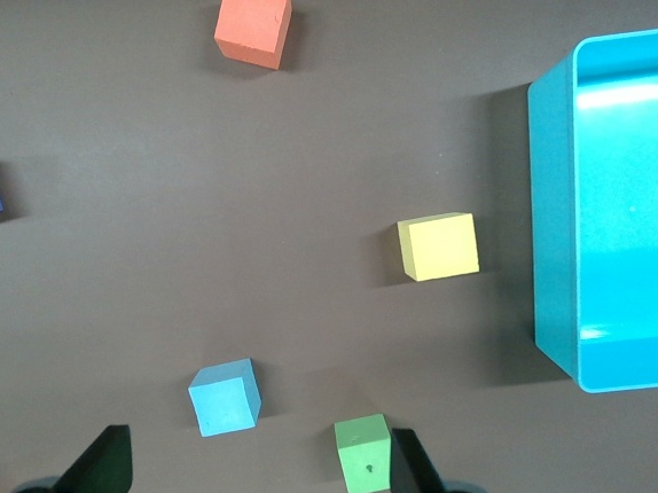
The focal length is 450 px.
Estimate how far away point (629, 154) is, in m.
0.48
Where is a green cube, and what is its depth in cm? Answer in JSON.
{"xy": [363, 438], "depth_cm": 49.8}
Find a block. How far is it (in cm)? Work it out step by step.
Position in the image: (224, 390)
Opposite edges: (218, 364), (232, 431)
Size in pixels = √((232 - 218)² + (431 - 364)²) = 68 px
Actual size ≈ 7.7 cm
Distance = focal length · actual size / size in pixels = 450 · 7.7 / 68 = 51.0 cm
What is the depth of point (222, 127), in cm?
48.8
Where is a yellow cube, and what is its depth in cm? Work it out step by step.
Position in the image: (437, 243)
Opposite edges: (401, 252), (475, 240)
Size in pixels = √((475 - 401)² + (252 - 240)²) = 75 px
Actual size ≈ 7.5 cm
Distance = focal length · actual size / size in pixels = 450 · 7.5 / 75 = 45.0 cm
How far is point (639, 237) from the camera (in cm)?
49.4
